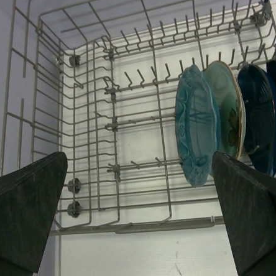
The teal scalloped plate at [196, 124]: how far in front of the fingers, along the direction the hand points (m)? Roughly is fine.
around 0.23 metres
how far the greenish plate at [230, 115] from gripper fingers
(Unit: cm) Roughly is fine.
around 27 centimetres
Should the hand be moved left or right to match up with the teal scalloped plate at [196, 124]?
right
